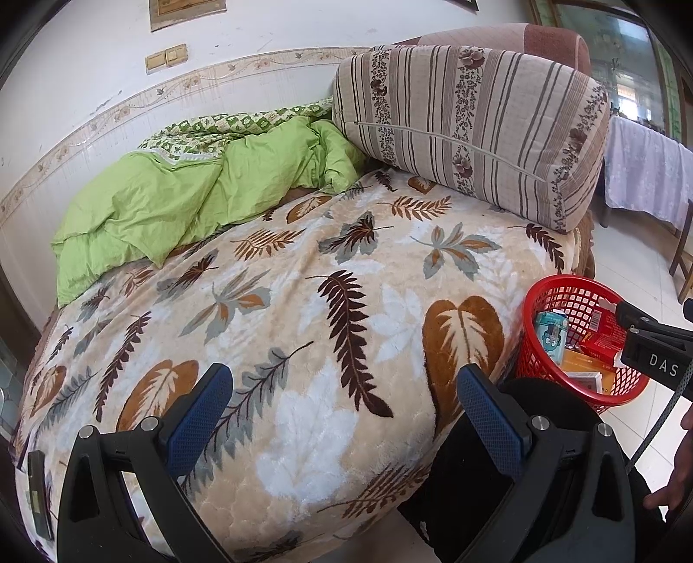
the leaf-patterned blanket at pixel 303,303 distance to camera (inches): 14
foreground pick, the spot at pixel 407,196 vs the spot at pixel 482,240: spot at pixel 482,240
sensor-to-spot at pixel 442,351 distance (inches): 10
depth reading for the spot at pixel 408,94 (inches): 20
